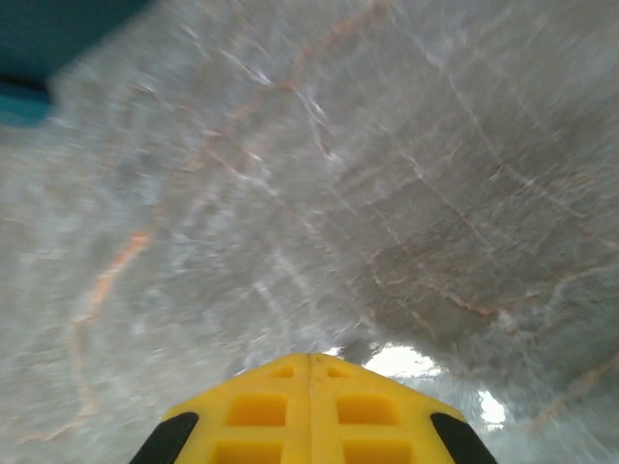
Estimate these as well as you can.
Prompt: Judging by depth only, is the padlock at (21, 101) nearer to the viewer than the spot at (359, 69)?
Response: No

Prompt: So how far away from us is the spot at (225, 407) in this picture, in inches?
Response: Relative to the camera, the spot at (225, 407) sits at a depth of 2.6 inches.

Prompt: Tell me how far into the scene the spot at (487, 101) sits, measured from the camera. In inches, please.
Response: The picture puts the spot at (487, 101) at a depth of 3.3 inches.

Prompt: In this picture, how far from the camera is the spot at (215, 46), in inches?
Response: The camera is separated from the spot at (215, 46) by 4.5 inches.

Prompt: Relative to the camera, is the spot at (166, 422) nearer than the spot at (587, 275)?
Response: Yes

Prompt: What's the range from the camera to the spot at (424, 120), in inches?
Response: The range from the camera to the spot at (424, 120) is 3.6 inches.

